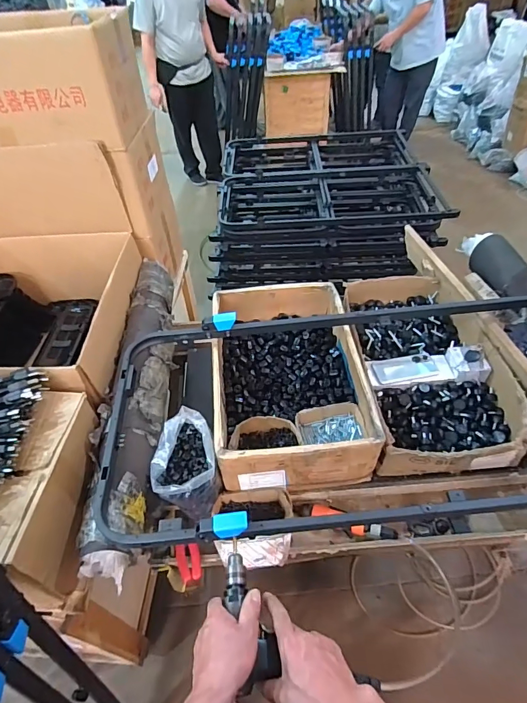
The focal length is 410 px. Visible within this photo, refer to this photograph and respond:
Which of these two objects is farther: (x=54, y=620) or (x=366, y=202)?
(x=366, y=202)

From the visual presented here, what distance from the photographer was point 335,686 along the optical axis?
49.3 centimetres

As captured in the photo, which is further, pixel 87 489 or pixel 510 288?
pixel 510 288

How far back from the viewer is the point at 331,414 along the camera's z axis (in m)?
1.007

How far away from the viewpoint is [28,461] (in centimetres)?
76.8

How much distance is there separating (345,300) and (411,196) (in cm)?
136.5

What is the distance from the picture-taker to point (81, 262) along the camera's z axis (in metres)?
1.318

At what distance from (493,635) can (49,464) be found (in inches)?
56.21

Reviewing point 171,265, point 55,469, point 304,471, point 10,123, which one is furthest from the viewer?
point 171,265

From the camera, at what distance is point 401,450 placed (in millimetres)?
850

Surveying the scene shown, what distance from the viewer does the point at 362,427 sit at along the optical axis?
38.44 inches

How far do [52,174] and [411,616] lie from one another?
5.700 ft

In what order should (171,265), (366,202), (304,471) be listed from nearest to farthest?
1. (304,471)
2. (171,265)
3. (366,202)

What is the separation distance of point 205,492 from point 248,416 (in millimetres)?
245

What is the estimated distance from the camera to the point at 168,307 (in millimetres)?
1182

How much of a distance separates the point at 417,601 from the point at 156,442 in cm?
105.7

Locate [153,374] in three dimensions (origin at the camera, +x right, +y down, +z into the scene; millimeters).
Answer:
(-257, 54, 955)

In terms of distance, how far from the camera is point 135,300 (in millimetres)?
1147

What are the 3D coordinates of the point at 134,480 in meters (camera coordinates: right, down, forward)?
(-0.249, 0.249, 0.786)

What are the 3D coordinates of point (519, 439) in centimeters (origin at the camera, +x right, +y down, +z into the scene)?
(53.1, 18.3, 84.6)

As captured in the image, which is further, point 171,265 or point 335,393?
point 171,265

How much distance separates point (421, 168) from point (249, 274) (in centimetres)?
108.5

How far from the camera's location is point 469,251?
1.333 meters
